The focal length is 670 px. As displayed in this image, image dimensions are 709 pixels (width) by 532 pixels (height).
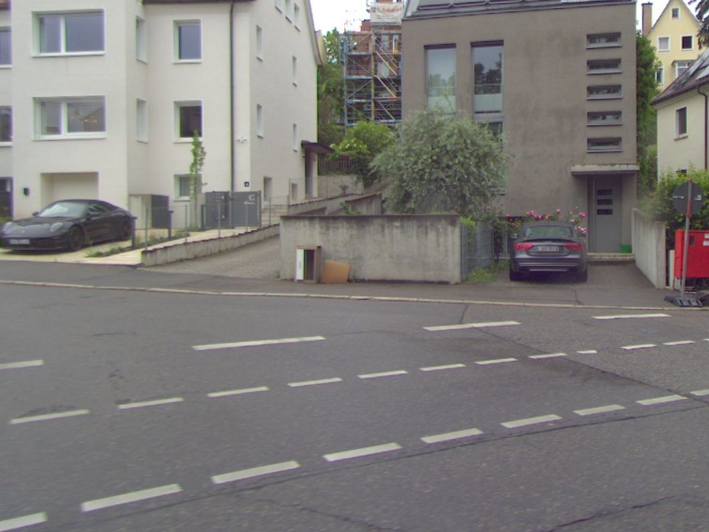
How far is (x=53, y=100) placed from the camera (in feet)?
92.6

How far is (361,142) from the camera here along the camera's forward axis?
124 ft

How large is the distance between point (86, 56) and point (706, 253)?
22319 mm

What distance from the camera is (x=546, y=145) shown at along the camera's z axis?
2140 centimetres

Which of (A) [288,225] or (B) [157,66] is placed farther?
(B) [157,66]

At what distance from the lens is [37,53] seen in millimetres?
26132

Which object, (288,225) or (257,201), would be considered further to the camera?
(257,201)

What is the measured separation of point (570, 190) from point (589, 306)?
37.4ft

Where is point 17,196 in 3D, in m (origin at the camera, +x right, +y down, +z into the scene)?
(-12.40, -2.51, 26.57)

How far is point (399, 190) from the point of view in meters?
19.0

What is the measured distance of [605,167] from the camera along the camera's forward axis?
69.1 feet

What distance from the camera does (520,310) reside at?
9.96m

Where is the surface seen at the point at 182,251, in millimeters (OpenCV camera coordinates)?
(-4656, -406, 19116)

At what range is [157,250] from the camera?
1793cm

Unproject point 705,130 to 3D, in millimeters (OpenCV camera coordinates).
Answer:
(16409, -6092, 29294)

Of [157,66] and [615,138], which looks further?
[157,66]

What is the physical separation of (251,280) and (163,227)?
10239mm

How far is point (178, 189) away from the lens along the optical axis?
89.5ft

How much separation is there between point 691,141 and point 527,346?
91.6 ft

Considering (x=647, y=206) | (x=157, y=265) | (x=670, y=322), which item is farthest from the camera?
(x=157, y=265)

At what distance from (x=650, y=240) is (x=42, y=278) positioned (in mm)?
12441

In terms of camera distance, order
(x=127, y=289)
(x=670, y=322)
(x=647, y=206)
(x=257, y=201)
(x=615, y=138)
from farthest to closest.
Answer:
(x=257, y=201)
(x=615, y=138)
(x=647, y=206)
(x=127, y=289)
(x=670, y=322)

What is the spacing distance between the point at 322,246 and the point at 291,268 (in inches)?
34.4
